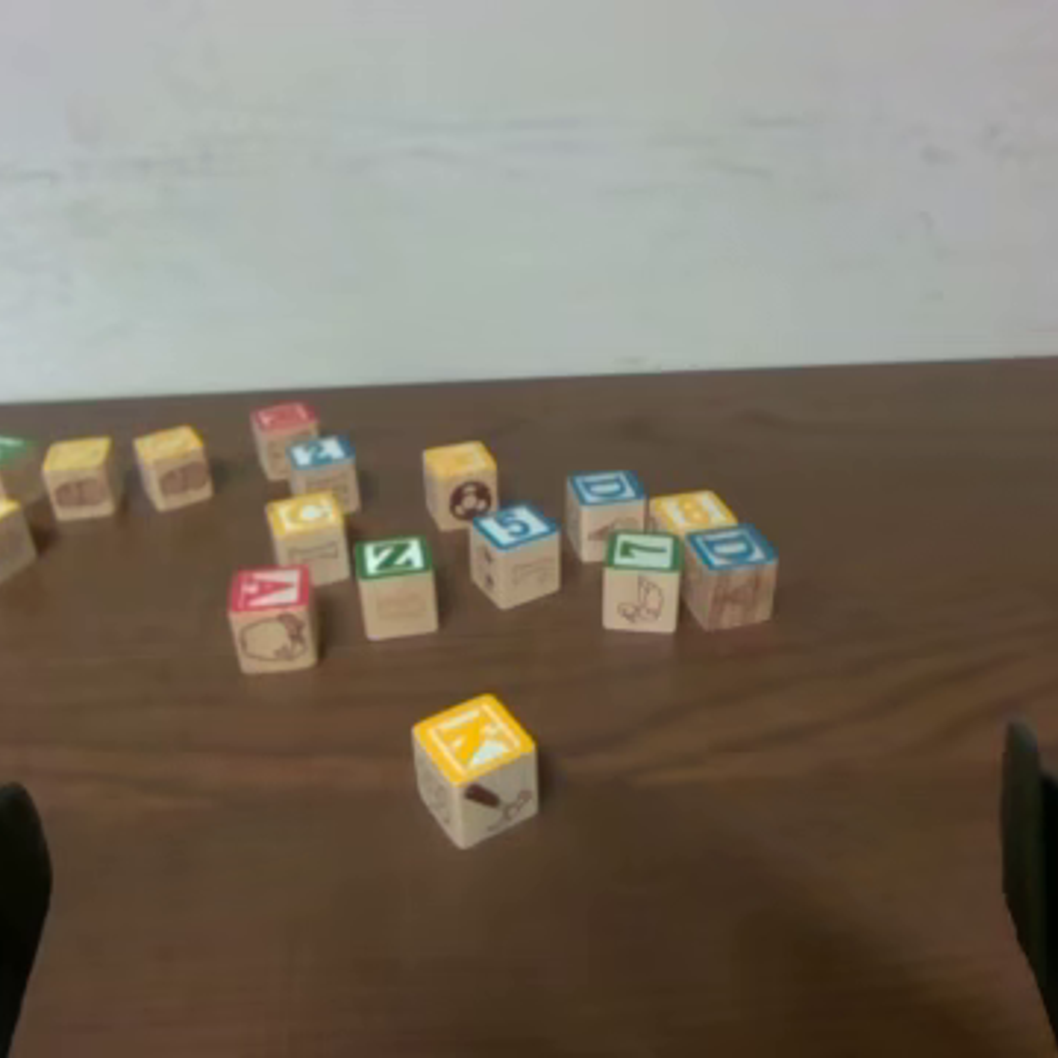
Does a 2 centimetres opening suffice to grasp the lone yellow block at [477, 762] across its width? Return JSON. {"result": false}
